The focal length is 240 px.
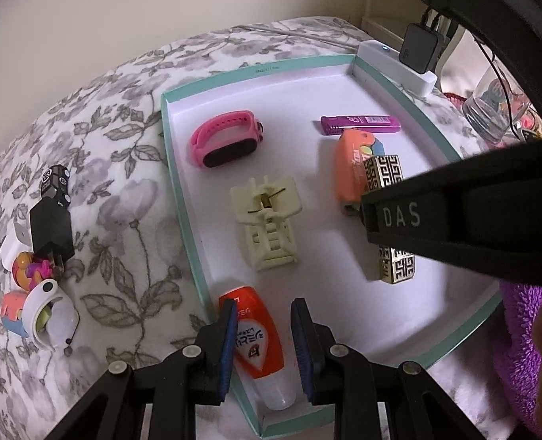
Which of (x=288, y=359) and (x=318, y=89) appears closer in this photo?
(x=288, y=359)

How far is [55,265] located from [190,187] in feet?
0.461

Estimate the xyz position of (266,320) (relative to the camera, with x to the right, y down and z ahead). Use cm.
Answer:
(-0.2, 5.5, 12.6)

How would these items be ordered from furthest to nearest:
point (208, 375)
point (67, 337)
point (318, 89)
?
point (318, 89)
point (67, 337)
point (208, 375)

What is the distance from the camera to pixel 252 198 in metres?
0.130

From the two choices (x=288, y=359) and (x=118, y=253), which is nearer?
(x=288, y=359)

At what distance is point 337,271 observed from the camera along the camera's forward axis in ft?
0.506

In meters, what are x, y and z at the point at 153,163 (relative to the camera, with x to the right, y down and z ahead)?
(-0.109, -0.055, 0.205)

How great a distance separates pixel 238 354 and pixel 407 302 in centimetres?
11.7

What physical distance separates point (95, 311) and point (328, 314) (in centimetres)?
17.5

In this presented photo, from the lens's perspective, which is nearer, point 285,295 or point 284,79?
point 285,295

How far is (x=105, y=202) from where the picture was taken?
18.9cm

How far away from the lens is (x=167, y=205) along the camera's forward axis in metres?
0.184

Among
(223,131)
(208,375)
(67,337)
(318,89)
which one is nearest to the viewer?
(208,375)

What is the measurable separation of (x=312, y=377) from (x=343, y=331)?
0.261 ft

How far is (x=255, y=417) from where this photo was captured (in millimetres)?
103

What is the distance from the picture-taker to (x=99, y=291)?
6.02 inches

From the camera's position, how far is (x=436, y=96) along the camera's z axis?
0.257m

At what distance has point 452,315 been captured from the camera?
135 mm

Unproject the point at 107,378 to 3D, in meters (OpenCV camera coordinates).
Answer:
(-0.052, 0.049, 0.052)

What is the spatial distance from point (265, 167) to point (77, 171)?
0.217 metres

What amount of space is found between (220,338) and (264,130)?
18.1cm

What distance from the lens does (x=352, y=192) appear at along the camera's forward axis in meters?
0.155
